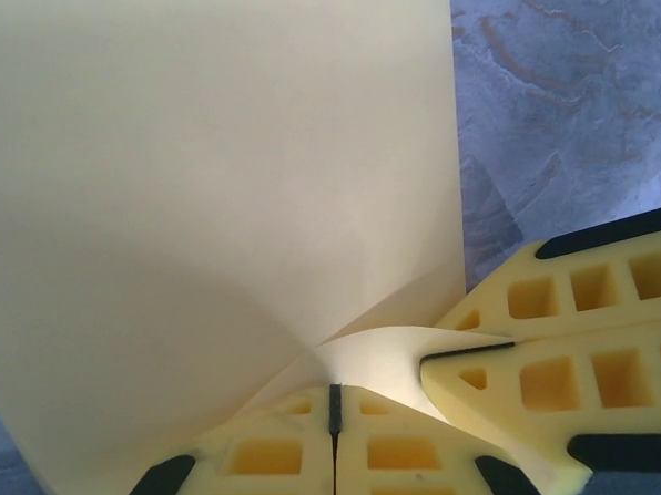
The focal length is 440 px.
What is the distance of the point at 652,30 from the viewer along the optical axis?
149mm

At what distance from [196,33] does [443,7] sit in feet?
0.180

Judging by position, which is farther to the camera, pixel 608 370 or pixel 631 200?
pixel 631 200

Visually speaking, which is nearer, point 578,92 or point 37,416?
point 37,416

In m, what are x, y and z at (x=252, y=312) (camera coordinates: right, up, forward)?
(-0.014, -0.012, 0.080)

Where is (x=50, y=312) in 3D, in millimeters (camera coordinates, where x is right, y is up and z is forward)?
(-40, -9, 61)

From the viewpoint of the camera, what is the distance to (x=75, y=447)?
6.6 cm

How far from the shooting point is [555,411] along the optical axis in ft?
0.256

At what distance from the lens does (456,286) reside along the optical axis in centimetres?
11.3

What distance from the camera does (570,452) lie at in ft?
0.238

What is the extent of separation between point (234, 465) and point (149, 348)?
0.023 meters

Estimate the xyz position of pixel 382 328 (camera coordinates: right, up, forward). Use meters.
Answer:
(0.012, -0.018, 0.098)

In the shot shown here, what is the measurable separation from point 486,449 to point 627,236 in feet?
0.189

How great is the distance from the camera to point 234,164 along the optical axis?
7.2cm

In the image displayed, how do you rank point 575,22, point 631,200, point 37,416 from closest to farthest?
point 37,416, point 575,22, point 631,200

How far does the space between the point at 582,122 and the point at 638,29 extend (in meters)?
0.042

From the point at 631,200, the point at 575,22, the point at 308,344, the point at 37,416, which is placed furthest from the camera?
the point at 631,200

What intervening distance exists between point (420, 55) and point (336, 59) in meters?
0.022

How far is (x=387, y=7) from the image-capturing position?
8.4cm

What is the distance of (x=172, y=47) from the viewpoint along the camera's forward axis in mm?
63

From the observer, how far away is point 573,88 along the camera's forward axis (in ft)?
0.417

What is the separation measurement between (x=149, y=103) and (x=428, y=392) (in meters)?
0.084

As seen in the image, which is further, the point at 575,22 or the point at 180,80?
the point at 575,22
